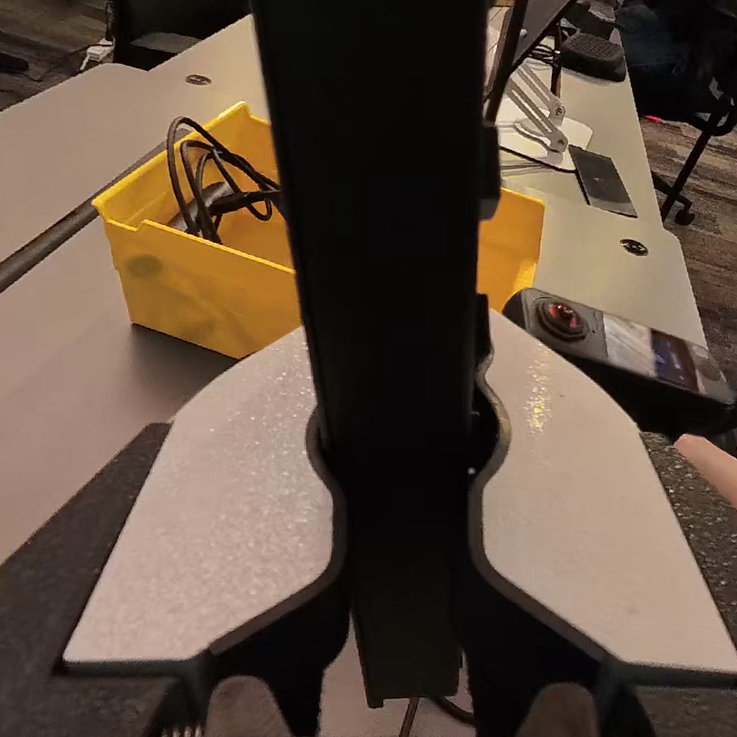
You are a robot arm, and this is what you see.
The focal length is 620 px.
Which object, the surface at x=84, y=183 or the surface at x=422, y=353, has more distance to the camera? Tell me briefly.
The surface at x=84, y=183.
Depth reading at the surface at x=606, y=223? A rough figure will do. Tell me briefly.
Maybe 74cm.
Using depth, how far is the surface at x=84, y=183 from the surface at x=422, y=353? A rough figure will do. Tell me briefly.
Roughly 61cm.
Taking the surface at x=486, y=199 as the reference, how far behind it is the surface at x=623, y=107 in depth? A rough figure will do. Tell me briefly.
By about 110cm.
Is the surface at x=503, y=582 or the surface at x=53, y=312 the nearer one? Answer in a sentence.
The surface at x=503, y=582 is the nearer one.
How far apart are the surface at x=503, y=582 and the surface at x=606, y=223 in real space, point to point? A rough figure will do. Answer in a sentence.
It's about 76cm.
